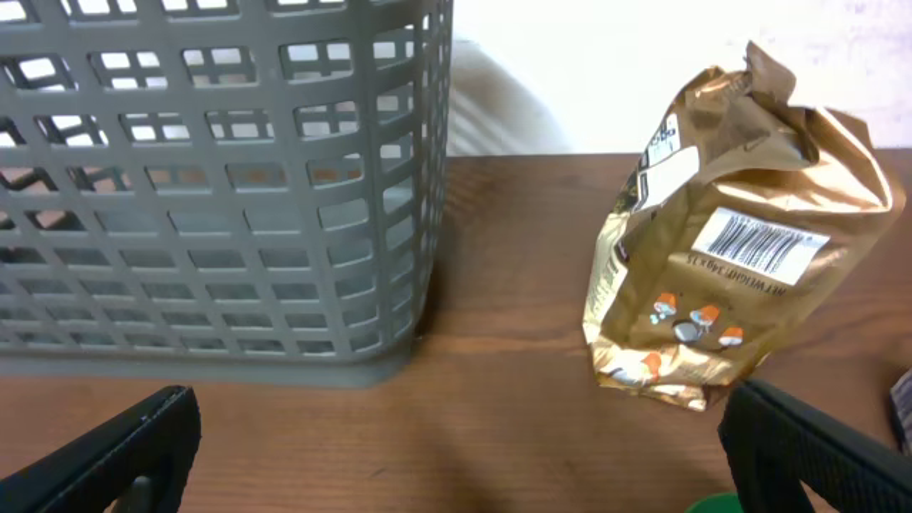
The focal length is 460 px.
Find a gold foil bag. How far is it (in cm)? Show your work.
Location: (734, 287)
Opposite edges: (619, 388), (821, 108)
Apparent size = √((821 - 619)² + (388 - 108)²) = 345 px
Real size ≈ 18.5 cm
Distance from the camera = focal length × real size / apparent size = 460 × 18.5 / 345 = 24.7 cm
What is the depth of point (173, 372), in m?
0.299
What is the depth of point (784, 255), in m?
0.209
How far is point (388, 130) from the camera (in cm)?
20.0
